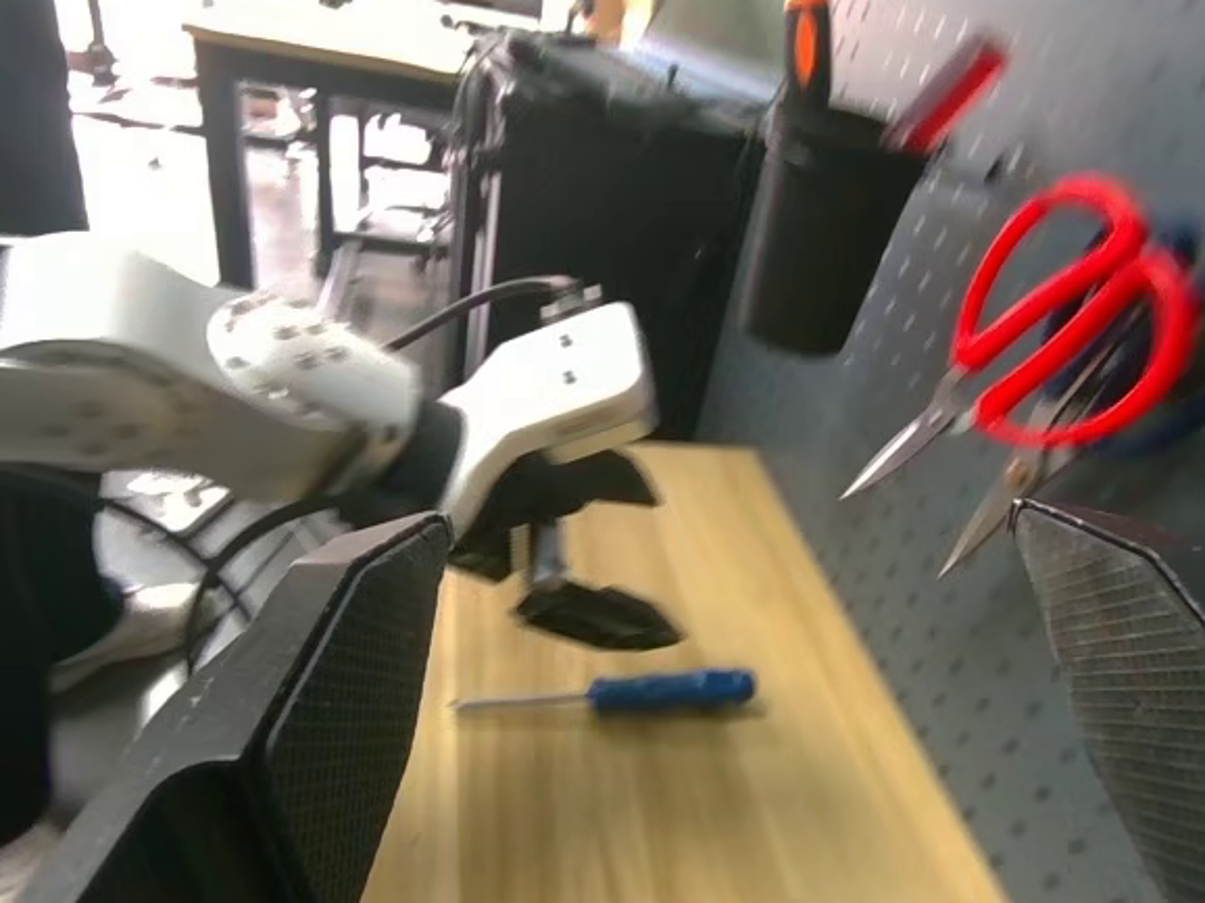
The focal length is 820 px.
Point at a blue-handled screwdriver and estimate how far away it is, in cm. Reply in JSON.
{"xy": [711, 685], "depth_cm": 41.1}
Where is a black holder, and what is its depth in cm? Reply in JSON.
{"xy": [830, 199], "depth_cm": 37.4}
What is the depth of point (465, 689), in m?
0.398
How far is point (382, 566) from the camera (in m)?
0.082
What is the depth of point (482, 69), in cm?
77.9
